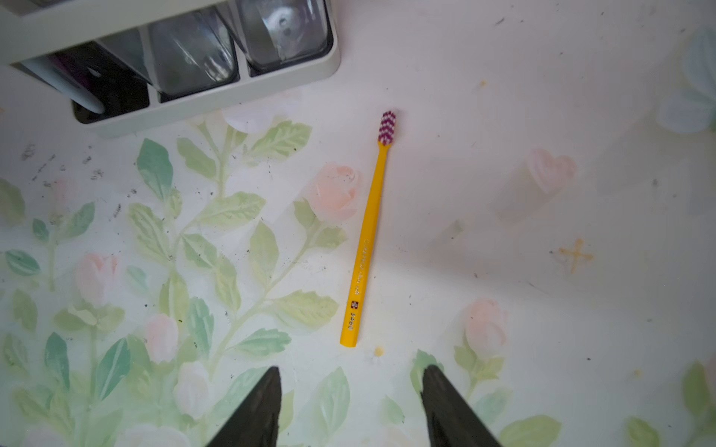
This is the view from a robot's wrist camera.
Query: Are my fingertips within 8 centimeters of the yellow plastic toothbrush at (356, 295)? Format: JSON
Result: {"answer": false}
